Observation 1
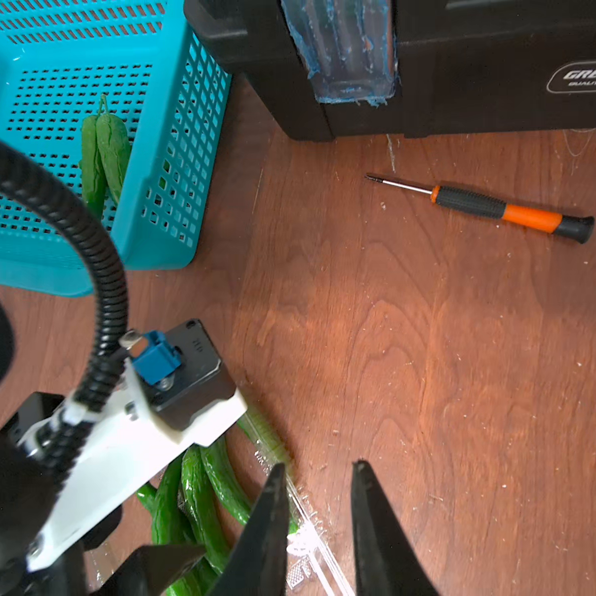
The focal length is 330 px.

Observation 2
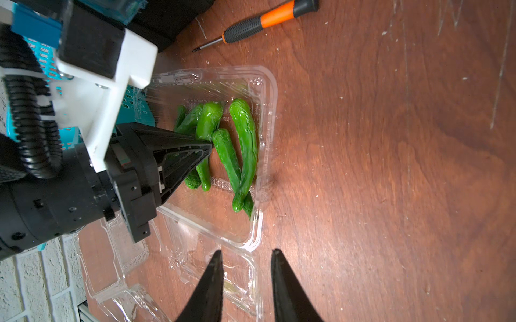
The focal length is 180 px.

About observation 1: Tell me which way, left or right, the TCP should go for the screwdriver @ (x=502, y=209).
right
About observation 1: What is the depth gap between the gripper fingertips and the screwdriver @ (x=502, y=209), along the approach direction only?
0.154 metres
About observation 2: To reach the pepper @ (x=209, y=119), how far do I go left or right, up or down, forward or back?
left: 0.049 metres, up: 0.036 metres, forward: 0.133 metres
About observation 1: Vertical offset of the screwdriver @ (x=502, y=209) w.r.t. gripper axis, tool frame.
up: 0.038 metres
